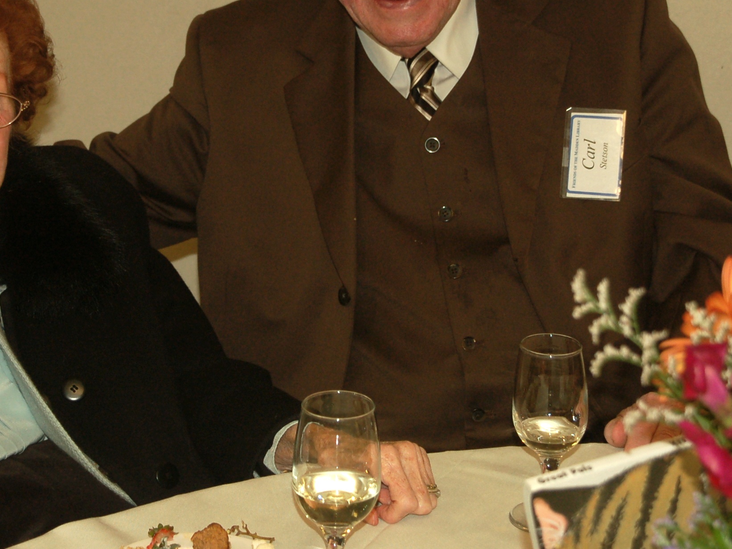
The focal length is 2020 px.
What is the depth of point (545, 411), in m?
1.816
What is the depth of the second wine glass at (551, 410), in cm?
185.0
